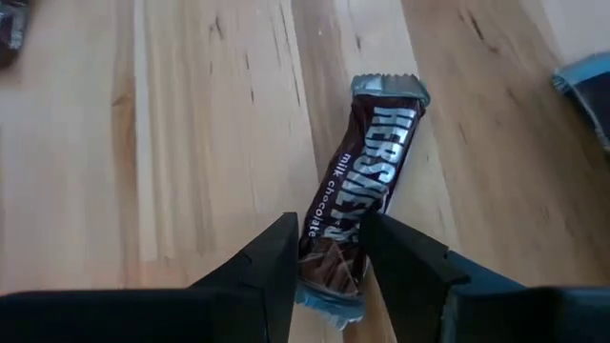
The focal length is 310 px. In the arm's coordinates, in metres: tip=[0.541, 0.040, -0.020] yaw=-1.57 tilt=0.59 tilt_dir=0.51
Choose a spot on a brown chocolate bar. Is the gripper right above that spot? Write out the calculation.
Brown chocolate bar: pixel (355, 191)
Spot straight below the gripper: (339, 224)
Offset right in the image ≈ 0.010 m
Offset up in the image ≈ 0.010 m
Image right, in the arm's axes = (cos(yaw), sin(yaw)) = (cos(-1.57), sin(-1.57)) = (0.001, -1.000)
Image up, in the arm's axes = (-sin(yaw), cos(yaw)) = (1.000, 0.001)
Move = offset right × image right + offset up × image up = 0.010 × (0.001, -1.000) + 0.010 × (1.000, 0.001) = (0.010, -0.010) m
New position = tip + move = (0.541, 0.040) + (0.010, -0.010) = (0.551, 0.030) m
Length of the move = √(0.010² + (-0.010)²) = 0.014 m
Lined up (within 0.02 m)? 0.014 < 0.02, so yes
